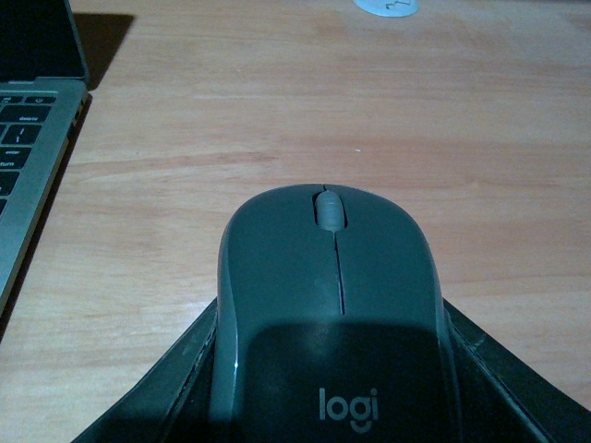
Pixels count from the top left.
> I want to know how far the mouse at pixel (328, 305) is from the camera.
3.0 inches, roughly.
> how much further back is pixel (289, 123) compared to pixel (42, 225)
Around 2.7 inches deeper.
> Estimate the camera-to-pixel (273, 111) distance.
I'd estimate 10.2 inches.
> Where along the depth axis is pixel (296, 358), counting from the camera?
Estimated at 2.8 inches.
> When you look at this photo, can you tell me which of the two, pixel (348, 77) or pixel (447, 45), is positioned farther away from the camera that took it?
Pixel (447, 45) is more distant.
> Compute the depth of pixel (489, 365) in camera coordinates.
Close to 2.8 inches.
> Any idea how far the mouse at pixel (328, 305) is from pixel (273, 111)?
Close to 8.2 inches.
